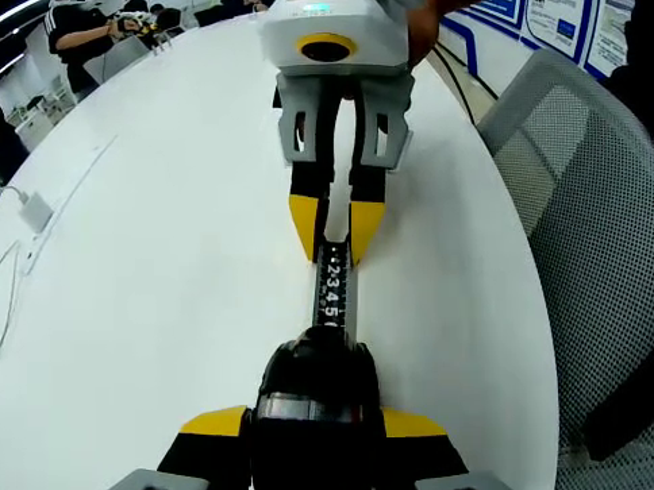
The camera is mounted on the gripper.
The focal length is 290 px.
Prompt: Camera-to-point at (553, 220) range in mm? Digits only.
Response: 213

Prompt: In terms of depth, which comes first from the camera: the point at (96, 161) or the point at (360, 143)?
Response: point at (360, 143)

Prompt: For the point at (237, 83) and the point at (435, 104), which is farther from the camera?
Response: point at (237, 83)

